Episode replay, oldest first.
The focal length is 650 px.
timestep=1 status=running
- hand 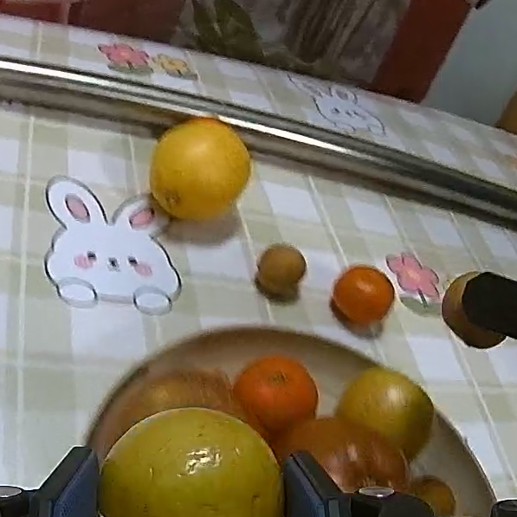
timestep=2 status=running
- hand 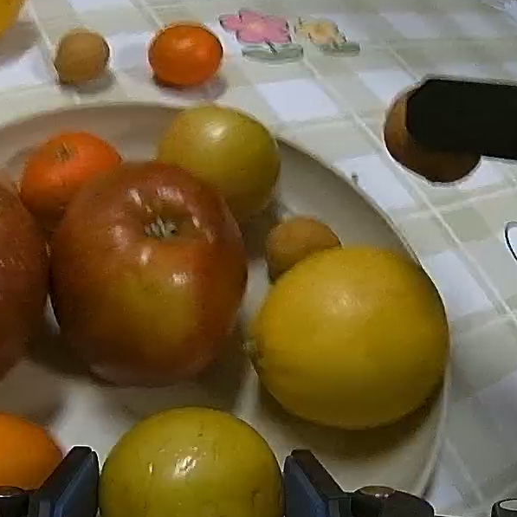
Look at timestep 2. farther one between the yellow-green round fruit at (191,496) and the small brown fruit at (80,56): the small brown fruit
